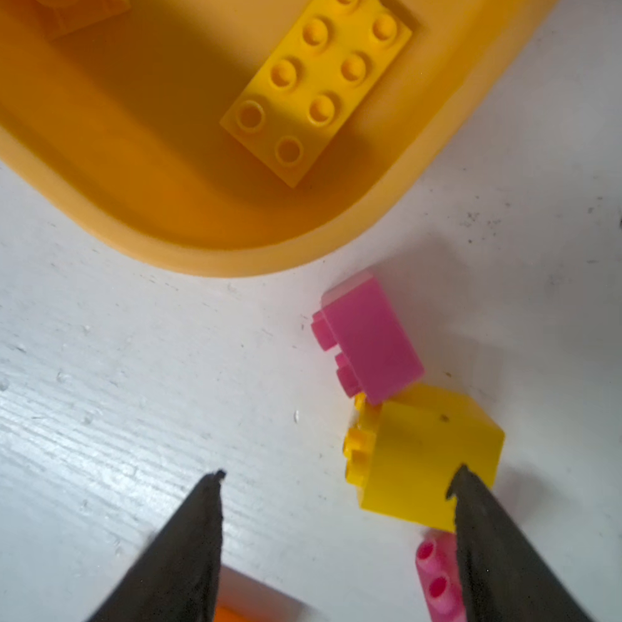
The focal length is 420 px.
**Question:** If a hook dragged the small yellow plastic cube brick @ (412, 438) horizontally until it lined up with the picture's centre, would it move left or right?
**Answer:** left

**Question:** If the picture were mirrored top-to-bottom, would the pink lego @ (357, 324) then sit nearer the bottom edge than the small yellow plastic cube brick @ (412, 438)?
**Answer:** yes

